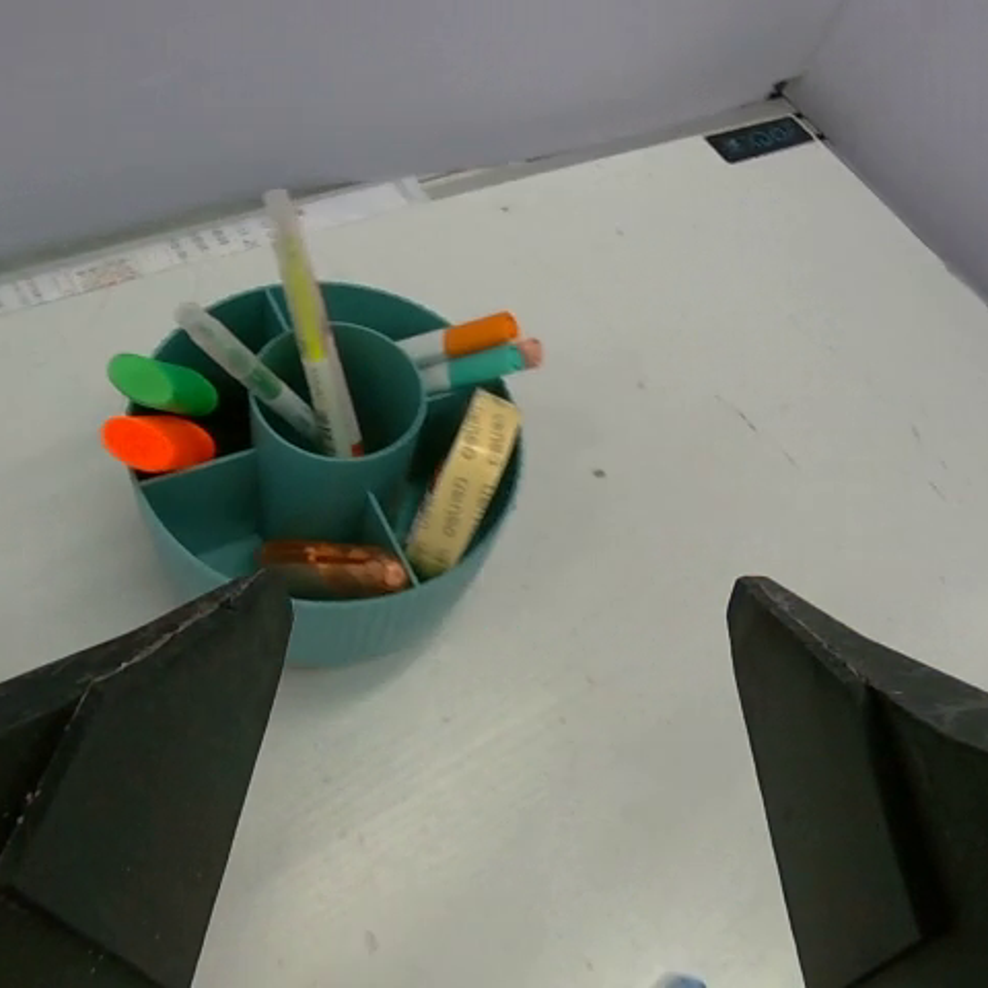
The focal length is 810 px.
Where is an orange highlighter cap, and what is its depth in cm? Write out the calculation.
Position in the image: (153, 443)
Endpoints: (106, 444), (215, 444)
Size in pixels = 215 - 106 = 109 px
True size ≈ 3.7 cm
Distance from the camera = focal length * true size / size in pixels = 810 * 3.7 / 109 = 27.5 cm
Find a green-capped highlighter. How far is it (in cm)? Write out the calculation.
Position in the image: (163, 385)
Endpoints: (108, 371), (217, 401)
Size in pixels = sqrt((217 - 108)^2 + (401 - 371)^2) = 113 px
True size ≈ 3.8 cm
Distance from the camera = focal length * true size / size in pixels = 810 * 3.8 / 113 = 27.2 cm
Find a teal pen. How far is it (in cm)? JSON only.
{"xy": [511, 359], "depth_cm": 31.6}
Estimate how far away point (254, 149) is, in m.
0.477
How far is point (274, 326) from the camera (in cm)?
33.7
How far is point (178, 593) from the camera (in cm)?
35.8
